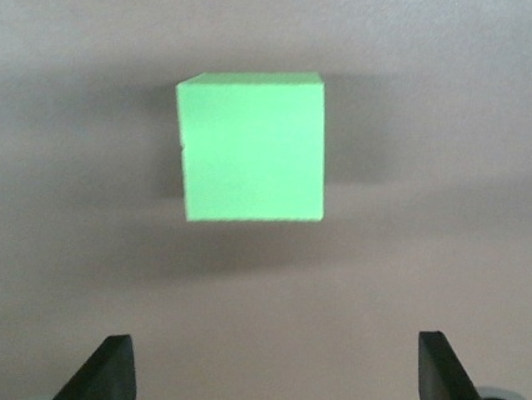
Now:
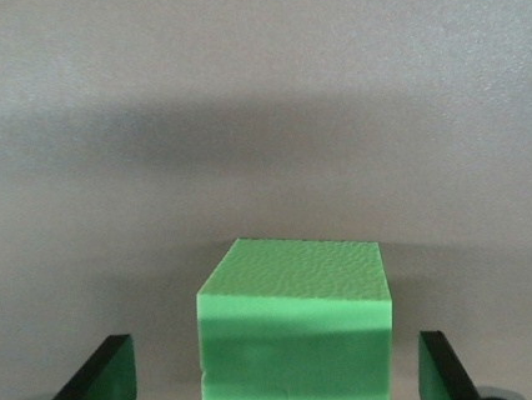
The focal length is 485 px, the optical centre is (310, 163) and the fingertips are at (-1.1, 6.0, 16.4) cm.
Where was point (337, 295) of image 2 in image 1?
[285, 82]
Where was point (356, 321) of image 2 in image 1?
[299, 99]
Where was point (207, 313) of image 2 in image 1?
[186, 96]
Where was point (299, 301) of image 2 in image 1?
[254, 87]
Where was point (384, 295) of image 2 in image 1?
[317, 81]
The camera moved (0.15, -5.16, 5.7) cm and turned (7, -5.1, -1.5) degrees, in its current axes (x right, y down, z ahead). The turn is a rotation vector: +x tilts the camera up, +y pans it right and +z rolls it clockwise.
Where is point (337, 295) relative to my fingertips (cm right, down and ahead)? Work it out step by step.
In image 1: (285, 82)
Lens distortion: small
With the camera's turn undone = (285, 82) rotated by (-7, 5.1, 1.5) degrees = (330, 142)
Parallax in y = 142 − 295 = -153 px
Pixels from centre = 142 − 163 = -21 px
Depth = (focal length × move down − pixels from centre × move ahead) ÷ parallax = (485 × (-5.16) − (-21) × 5.7) ÷ (-153) = (-2502.6 − (-119.7)) ÷ (-153) = -2382.9 ÷ (-153) = 15.6 cm
Right of the camera = (x − centre x) × depth ÷ focal length = (337 − 310) × 15.6 ÷ 485 = 0.9 cm
Down from the camera = (y − centre y) × depth ÷ focal length = (295 − 163) × 15.6 ÷ 485 = 4.2 cm
From the fingertips = (right, down, depth) − fingertips = (0.9, 4.2, 15.6) − (-1.1, 6.0, 16.4) = (2.0, -1.8, -0.8) cm
Between the fingers? maybe
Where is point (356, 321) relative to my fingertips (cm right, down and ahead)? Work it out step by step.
In image 1: (299, 99)
Lens distortion: small
With the camera's turn undone = (299, 99) rotated by (-7, 5.1, 1.5) degrees = (343, 159)
Parallax in y = 159 − 321 = -162 px
Pixels from centre = 159 − 163 = -4 px
Depth = (focal length × move down − pixels from centre × move ahead) ÷ parallax = (485 × (-5.16) − (-4) × 5.7) ÷ (-162) = (-2502.6 − (-22.8)) ÷ (-162) = -2479.8 ÷ (-162) = 15.3 cm
Right of the camera = (x − centre x) × depth ÷ focal length = (356 − 310) × 15.3 ÷ 485 = 1.5 cm
Down from the camera = (y − centre y) × depth ÷ focal length = (321 − 163) × 15.3 ÷ 485 = 5.0 cm
From the fingertips = (right, down, depth) − fingertips = (1.5, 5.0, 15.3) − (-1.1, 6.0, 16.4) = (2.6, -1.0, -1.1) cm
Between the fingers? maybe
